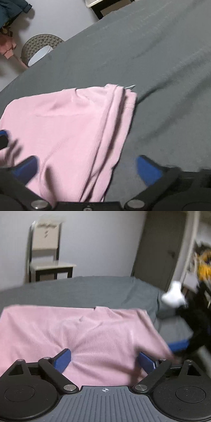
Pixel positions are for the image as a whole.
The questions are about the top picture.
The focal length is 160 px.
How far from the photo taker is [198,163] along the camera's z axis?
123 mm

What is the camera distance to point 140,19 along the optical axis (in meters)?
0.317

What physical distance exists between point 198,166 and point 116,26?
326 mm

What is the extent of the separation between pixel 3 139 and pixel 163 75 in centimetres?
26.1

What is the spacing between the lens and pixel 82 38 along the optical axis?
0.401 meters

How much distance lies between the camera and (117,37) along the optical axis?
314 mm

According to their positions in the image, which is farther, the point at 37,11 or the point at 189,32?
the point at 37,11

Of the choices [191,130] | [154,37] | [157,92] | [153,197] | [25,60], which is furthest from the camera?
[25,60]

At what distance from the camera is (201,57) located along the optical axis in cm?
18.7

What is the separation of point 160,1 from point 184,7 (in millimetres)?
84

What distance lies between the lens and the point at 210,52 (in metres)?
0.183

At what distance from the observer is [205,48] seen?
0.630 ft

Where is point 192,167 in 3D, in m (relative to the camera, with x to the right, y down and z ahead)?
(0.078, 0.053, 0.123)

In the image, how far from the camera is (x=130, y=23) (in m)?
0.329

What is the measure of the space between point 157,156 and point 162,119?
0.136 ft

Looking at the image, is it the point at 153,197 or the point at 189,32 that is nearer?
the point at 153,197

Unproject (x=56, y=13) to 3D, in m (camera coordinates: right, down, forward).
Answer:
(-0.425, -0.867, 1.312)
